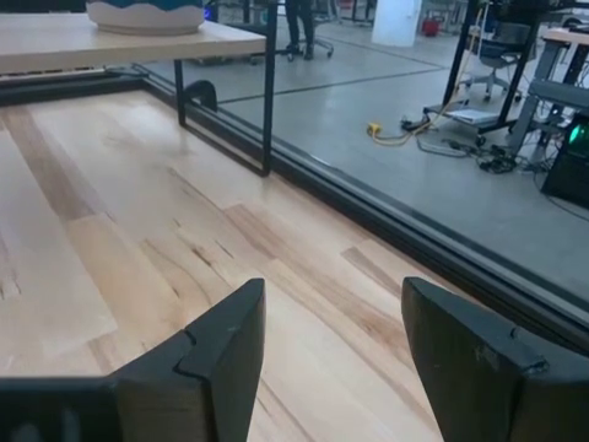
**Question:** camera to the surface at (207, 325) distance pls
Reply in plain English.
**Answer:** From where the picture was taken, the surface at (207, 325) is about 0.076 m away.

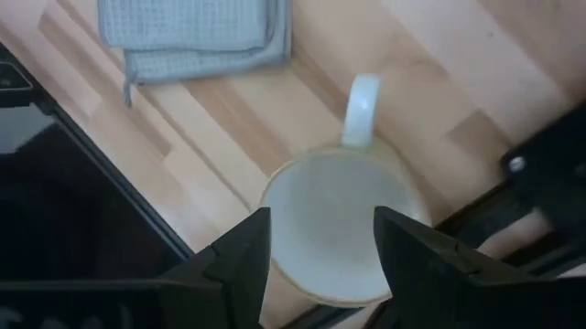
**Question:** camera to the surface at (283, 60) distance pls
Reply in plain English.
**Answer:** From where the picture was taken, the surface at (283, 60) is about 0.253 m away.

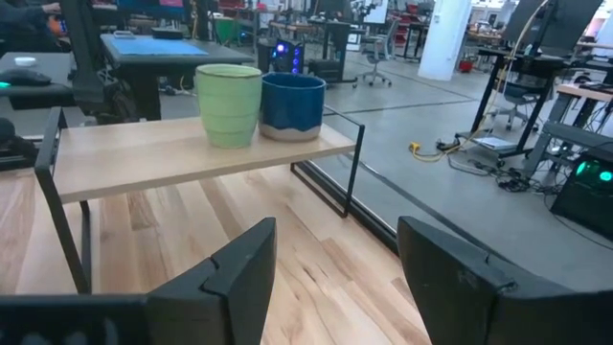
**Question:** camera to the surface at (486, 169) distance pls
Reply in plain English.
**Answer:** From where the picture was taken, the surface at (486, 169) is about 2.853 m away.

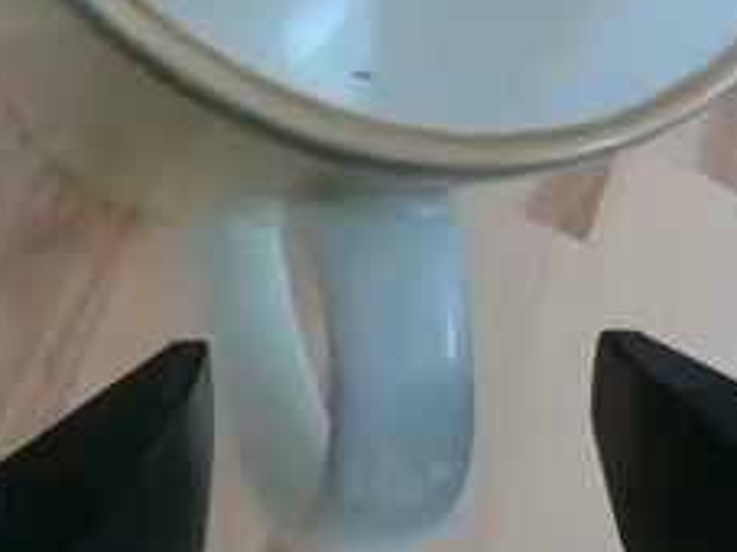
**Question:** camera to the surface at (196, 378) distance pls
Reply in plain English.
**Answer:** From where the picture was taken, the surface at (196, 378) is about 0.096 m away.

